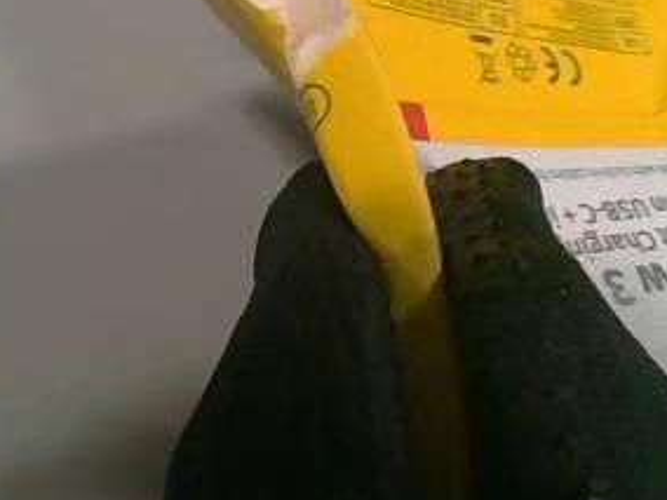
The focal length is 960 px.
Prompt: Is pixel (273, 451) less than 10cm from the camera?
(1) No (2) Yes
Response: 2

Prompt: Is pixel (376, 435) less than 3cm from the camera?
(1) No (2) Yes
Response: 1

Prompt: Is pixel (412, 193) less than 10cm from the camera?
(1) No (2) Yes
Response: 2

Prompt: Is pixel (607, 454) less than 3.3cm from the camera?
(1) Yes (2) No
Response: 2

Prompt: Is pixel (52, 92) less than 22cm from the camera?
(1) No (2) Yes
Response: 2

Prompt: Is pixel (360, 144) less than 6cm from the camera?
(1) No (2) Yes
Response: 1

